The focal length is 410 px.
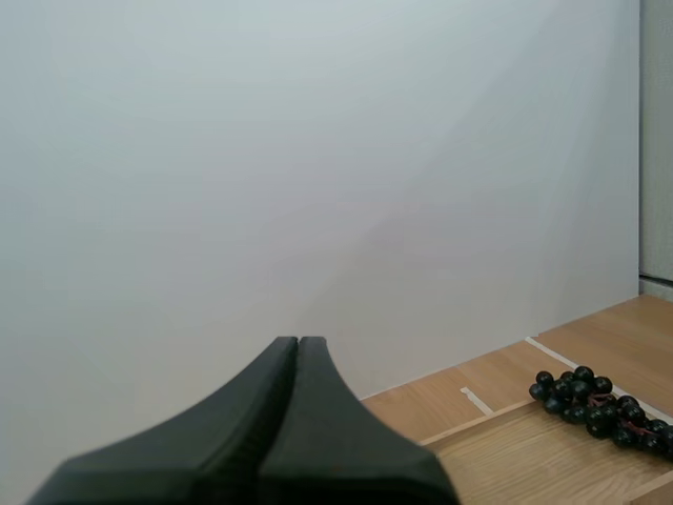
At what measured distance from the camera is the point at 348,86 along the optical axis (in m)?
0.514

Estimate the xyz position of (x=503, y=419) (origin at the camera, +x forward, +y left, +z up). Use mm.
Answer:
(509, -200, -210)

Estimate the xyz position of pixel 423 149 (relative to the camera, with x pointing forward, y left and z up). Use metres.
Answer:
(0.564, -0.109, 0.140)

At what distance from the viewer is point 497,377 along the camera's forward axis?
617 mm

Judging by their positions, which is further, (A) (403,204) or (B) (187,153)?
(A) (403,204)

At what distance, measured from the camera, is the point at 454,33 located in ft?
1.776

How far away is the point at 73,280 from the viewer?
0.472 metres

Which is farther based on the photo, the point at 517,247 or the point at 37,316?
the point at 517,247

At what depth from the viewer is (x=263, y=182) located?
0.511 meters

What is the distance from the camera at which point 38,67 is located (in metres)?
0.417

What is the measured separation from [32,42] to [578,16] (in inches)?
27.45

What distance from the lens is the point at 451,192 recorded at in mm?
592

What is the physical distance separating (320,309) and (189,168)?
0.251m

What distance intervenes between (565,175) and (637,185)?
6.50 inches

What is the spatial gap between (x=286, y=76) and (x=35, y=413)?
51.2cm

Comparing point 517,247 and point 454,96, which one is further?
point 517,247

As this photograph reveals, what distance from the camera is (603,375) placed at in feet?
1.880

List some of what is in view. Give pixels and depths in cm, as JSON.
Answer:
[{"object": "wooden tray", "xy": [527, 458], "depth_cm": 45.5}]
